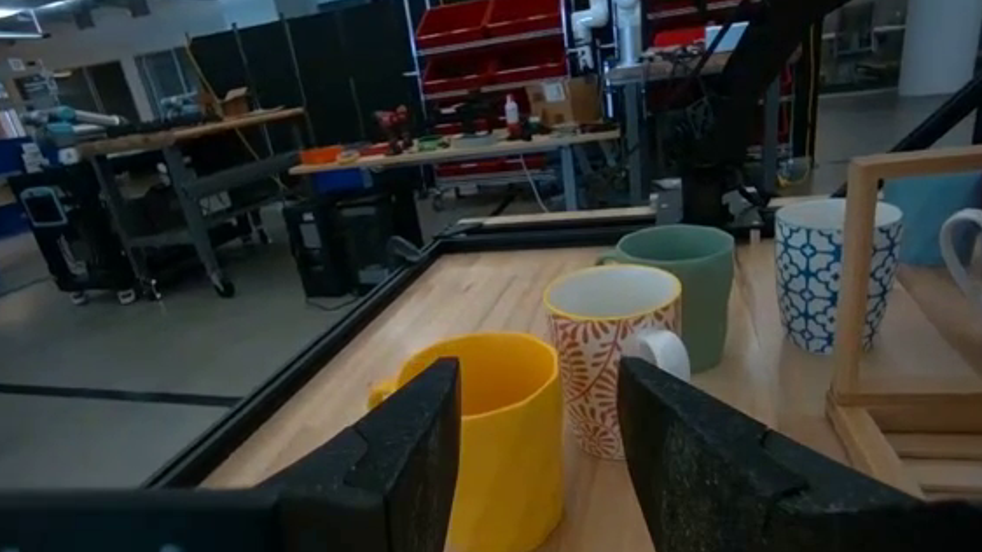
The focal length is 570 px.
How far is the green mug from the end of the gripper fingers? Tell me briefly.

The gap is 12.8 in.

